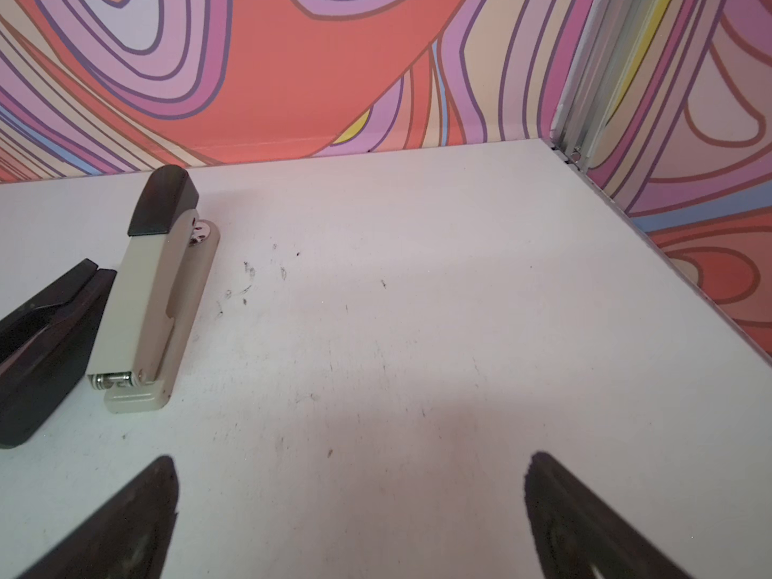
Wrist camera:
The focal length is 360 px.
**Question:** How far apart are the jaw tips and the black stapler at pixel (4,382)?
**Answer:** That's about 20.0 centimetres.

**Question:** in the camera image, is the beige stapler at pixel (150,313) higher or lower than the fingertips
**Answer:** In the camera image, the beige stapler at pixel (150,313) appears higher than the fingertips.

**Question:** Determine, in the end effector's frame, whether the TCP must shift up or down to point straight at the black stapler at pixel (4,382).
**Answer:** In the tool frame, the vertical direction toward the black stapler at pixel (4,382) is down.

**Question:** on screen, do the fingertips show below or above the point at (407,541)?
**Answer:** The fingertips appear above the point at (407,541) in the image.

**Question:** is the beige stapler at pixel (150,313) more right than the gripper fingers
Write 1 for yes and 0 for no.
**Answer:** 0

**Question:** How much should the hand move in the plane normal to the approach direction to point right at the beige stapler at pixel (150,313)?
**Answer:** Move the gripper 11.7 centimetres to the left and 2.3 centimetres down.

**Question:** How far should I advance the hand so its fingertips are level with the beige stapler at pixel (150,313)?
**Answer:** 10.7 centimetres in the pointing direction.

